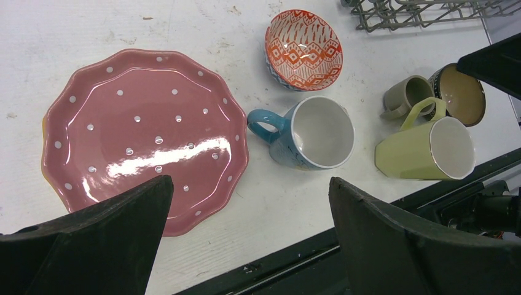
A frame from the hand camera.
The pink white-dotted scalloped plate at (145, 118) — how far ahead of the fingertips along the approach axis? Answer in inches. around 4.8 in
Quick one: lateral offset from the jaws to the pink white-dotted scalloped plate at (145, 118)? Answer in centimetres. left: 11.7 cm
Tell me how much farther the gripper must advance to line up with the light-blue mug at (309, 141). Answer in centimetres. around 16.3 cm
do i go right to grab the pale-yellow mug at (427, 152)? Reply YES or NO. YES
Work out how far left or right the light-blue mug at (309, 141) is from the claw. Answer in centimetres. right: 7.4 cm
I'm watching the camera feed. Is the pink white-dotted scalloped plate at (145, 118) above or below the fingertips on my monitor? above
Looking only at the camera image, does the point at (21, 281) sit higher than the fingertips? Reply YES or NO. NO
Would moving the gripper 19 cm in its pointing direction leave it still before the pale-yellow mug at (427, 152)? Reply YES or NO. NO
